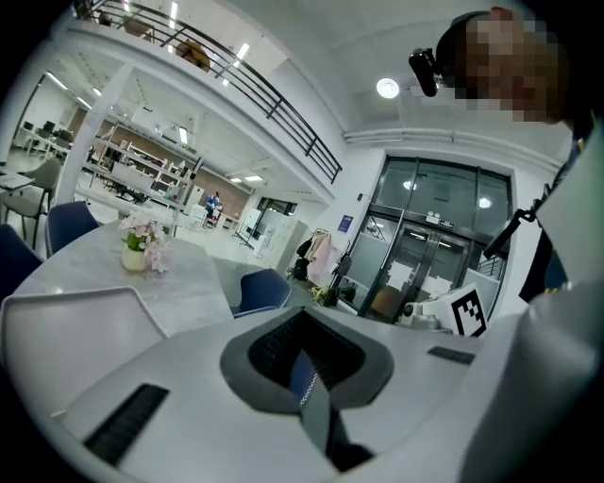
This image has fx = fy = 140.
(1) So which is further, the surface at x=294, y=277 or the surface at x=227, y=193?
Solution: The surface at x=227, y=193.
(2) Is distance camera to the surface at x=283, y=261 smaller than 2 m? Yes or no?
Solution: No.
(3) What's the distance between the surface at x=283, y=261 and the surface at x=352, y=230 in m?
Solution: 2.13 m.
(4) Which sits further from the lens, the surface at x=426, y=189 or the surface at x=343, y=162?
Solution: The surface at x=343, y=162.
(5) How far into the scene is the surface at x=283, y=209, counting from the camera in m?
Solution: 5.58 m.
